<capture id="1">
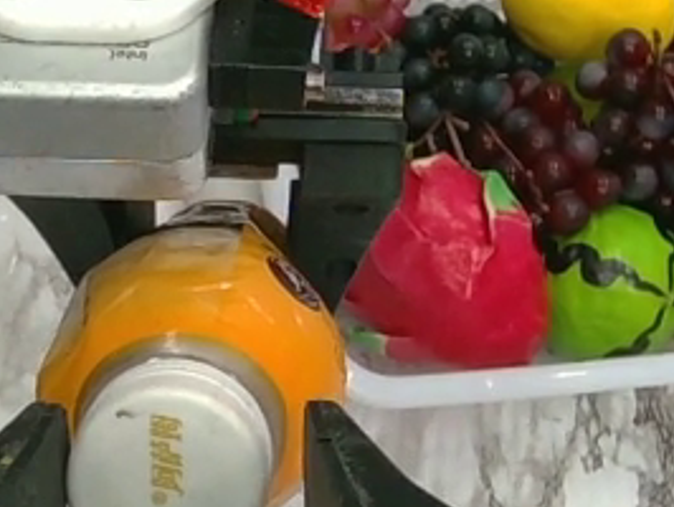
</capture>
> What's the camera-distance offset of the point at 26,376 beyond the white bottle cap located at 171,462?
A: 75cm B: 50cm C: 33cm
C
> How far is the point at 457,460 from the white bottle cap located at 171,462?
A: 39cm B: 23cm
A
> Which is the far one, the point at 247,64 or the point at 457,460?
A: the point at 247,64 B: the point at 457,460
B
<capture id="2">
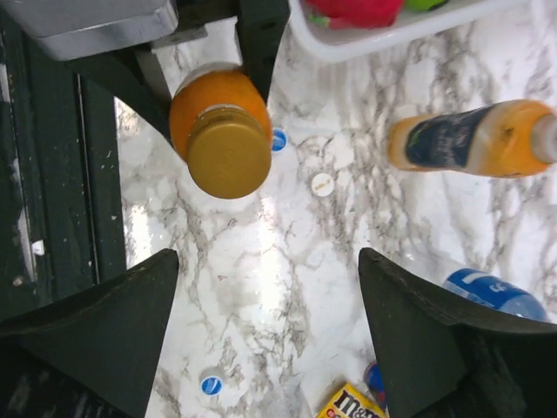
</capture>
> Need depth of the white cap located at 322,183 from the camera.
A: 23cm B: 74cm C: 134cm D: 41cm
D
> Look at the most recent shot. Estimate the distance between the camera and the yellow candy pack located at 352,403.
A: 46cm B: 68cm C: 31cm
A
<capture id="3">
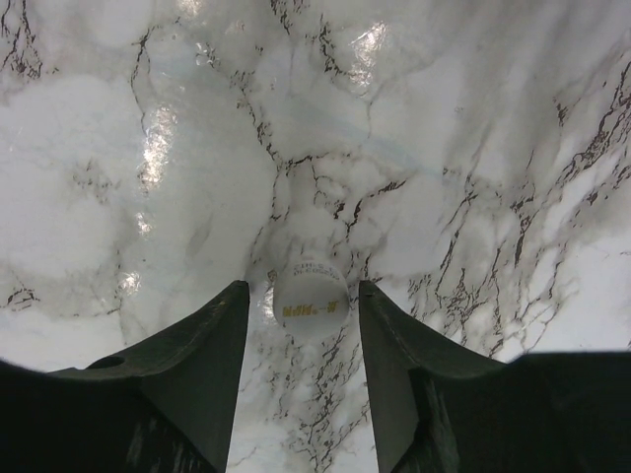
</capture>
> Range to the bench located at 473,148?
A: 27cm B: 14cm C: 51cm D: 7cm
B
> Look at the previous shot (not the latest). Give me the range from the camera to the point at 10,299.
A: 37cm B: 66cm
A
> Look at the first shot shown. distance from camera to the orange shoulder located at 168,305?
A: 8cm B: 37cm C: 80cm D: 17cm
D
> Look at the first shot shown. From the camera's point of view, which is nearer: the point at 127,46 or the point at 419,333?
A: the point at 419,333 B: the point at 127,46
B
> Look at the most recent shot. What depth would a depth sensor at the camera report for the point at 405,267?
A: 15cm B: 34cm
A
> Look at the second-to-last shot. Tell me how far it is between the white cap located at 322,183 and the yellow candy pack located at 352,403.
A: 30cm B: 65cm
A
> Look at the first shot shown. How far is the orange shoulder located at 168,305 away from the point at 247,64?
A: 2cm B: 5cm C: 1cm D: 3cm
B
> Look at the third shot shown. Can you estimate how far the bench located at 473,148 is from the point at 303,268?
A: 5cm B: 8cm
B
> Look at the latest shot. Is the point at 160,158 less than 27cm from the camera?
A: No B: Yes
B
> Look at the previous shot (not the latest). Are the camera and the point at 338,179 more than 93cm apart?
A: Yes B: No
B
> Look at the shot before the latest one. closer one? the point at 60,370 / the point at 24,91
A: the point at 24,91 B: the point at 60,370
B
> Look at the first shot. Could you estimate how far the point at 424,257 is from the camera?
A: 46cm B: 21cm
A
